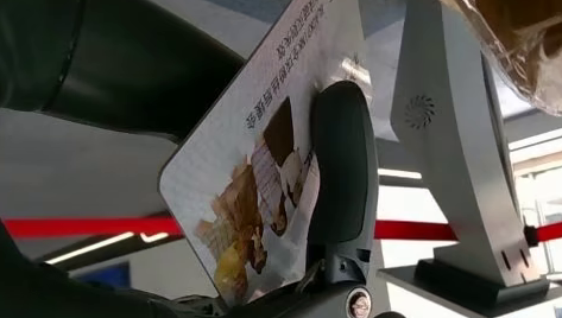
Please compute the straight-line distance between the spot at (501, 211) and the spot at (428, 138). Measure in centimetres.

I'd say 28.0 centimetres.

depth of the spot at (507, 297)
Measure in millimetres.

Maybe 1126 millimetres.

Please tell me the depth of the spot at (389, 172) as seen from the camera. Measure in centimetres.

Somewhere near 367.1 centimetres.

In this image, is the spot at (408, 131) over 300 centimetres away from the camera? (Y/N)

N

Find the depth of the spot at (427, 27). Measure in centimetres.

Its depth is about 138.9 centimetres.

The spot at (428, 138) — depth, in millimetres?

It's roughly 1351 millimetres from the lens.

